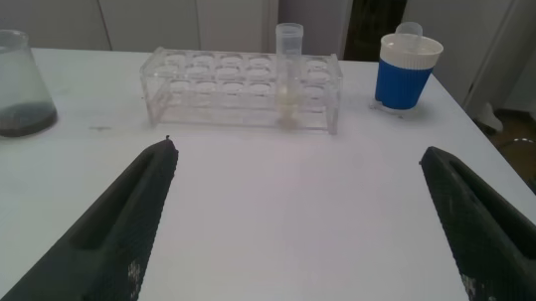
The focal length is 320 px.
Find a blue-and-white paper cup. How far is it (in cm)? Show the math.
Position in the image: (406, 65)
Edge pixels: (379, 69), (429, 75)
Size in pixels = √((429 - 379)² + (75 - 69)²) = 50 px
Real size ≈ 6.4 cm
Depth = focal length · real size / size in pixels = 320 · 6.4 / 50 = 41.0 cm
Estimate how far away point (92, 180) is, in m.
0.336
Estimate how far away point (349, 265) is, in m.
0.267
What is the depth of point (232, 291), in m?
0.247
